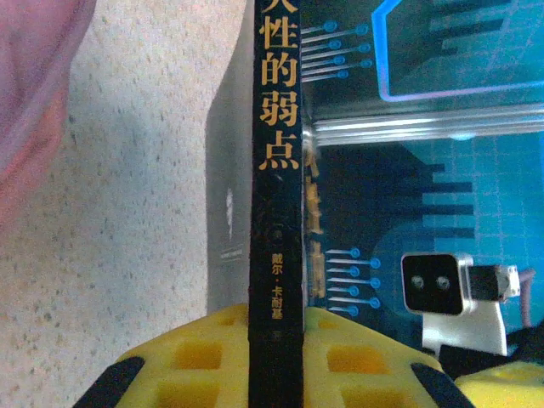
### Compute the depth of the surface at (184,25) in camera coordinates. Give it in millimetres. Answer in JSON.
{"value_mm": 277}

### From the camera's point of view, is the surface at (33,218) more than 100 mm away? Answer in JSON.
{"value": true}

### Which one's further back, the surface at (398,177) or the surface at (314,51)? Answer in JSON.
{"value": "surface at (398,177)"}

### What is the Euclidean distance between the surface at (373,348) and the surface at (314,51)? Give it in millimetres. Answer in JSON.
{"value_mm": 500}

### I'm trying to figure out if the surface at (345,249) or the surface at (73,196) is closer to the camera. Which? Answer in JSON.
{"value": "surface at (73,196)"}

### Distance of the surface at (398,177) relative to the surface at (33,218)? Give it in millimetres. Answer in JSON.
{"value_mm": 626}

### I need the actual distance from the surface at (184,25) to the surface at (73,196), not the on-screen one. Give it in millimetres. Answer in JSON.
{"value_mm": 178}

